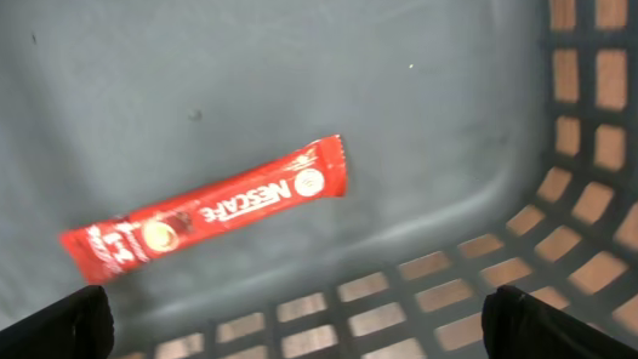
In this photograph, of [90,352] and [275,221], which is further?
[275,221]

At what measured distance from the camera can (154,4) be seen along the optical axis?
176mm

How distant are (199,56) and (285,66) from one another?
0.04 metres

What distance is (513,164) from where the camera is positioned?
0.771 feet

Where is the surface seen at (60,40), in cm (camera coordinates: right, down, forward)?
(-12.1, -6.5, 17.5)

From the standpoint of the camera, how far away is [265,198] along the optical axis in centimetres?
21.4

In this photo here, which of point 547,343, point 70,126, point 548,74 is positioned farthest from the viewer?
point 548,74

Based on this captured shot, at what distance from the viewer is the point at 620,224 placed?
188 mm

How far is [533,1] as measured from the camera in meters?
0.20

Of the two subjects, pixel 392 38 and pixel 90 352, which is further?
pixel 392 38

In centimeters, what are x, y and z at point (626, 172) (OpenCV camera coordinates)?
(14.2, -0.3, 18.6)

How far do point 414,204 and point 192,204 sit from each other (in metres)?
0.13

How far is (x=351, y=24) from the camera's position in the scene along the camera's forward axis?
0.635 feet

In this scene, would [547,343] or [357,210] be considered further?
[357,210]

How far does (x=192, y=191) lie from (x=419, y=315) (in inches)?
5.26

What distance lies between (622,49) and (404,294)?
151mm

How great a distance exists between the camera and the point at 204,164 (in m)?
0.21

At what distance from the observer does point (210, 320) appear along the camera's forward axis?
227 millimetres

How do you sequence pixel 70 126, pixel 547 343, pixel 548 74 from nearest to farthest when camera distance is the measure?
1. pixel 547 343
2. pixel 70 126
3. pixel 548 74

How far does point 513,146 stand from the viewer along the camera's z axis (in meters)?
0.23

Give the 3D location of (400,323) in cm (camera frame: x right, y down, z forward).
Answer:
(4.0, 7.1, 19.9)

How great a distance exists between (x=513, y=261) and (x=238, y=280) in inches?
6.03

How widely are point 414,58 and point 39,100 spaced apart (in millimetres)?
188
